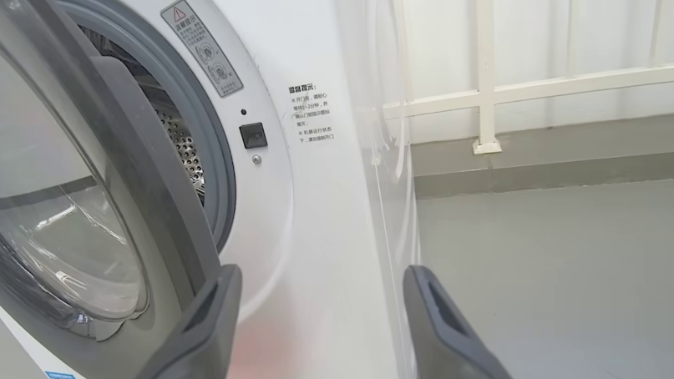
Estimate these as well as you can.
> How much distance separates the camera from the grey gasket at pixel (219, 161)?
365 millimeters
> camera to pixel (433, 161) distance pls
1096 millimeters
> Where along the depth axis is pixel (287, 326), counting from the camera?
420 millimeters
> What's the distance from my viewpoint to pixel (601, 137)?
1059 millimeters
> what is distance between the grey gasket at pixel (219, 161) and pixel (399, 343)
260 millimeters
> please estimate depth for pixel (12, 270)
442 millimeters
